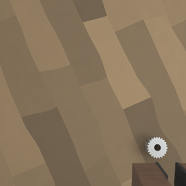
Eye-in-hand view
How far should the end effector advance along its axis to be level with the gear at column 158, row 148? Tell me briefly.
Looks like 0.149 m.
